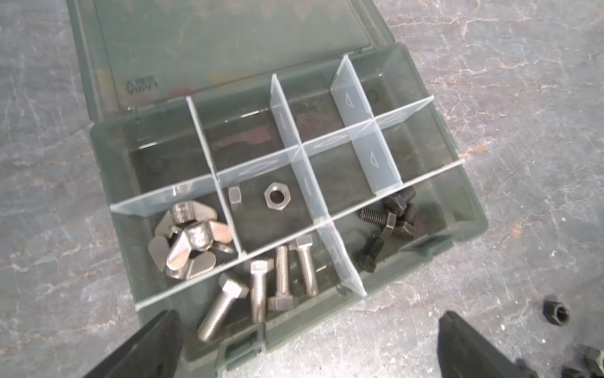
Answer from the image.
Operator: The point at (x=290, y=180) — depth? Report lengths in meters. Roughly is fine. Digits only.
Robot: 0.26
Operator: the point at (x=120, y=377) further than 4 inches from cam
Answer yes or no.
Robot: no
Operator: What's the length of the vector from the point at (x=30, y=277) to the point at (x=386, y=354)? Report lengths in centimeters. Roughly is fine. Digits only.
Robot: 31
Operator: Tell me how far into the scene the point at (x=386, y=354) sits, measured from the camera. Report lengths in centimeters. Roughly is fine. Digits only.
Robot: 25
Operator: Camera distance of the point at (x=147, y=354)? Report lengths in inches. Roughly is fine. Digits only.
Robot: 3
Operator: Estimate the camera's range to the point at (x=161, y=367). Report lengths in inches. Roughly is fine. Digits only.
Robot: 4
